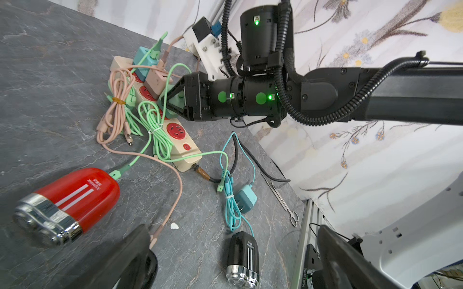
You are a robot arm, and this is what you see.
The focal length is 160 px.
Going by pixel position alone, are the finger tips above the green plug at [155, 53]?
no
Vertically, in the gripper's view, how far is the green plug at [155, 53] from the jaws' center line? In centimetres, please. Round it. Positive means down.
-9
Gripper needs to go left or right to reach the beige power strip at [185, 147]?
left
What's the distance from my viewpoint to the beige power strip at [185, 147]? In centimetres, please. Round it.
30
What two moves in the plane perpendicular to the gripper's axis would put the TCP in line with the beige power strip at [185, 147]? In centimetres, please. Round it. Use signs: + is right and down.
-9, 6
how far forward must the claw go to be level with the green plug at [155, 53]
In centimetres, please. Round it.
26
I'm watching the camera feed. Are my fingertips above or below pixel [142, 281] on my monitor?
above
